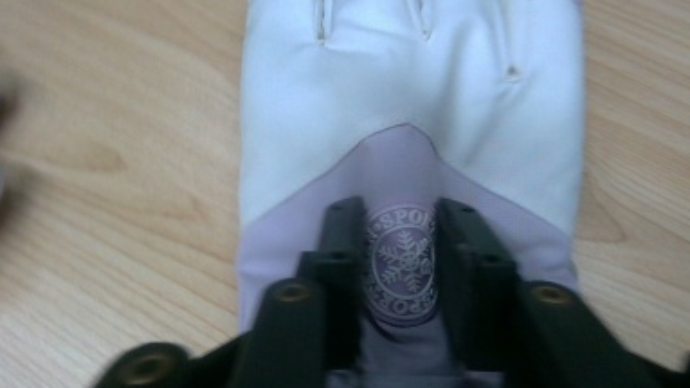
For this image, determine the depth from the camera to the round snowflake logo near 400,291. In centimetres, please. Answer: 9.5 cm
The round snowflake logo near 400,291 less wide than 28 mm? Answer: Yes
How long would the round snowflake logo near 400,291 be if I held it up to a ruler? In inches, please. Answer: 1.1 in
